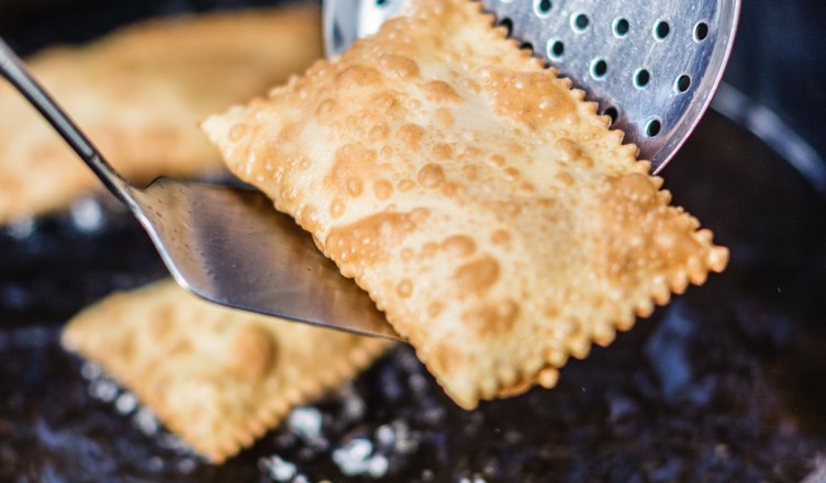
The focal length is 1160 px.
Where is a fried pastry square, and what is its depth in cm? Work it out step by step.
Pixel: (214, 362)
Edge pixels: (63, 339), (353, 375)
Size in the image = √((353 − 63)² + (375 − 339)²) = 292 px
Actual size ≈ 12.0 cm
Depth = focal length × actual size ÷ size in the image = 1160 × 12.0 ÷ 292 = 47.7 cm
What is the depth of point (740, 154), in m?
0.510
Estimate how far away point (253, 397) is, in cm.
46.9
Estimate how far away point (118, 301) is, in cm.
50.2
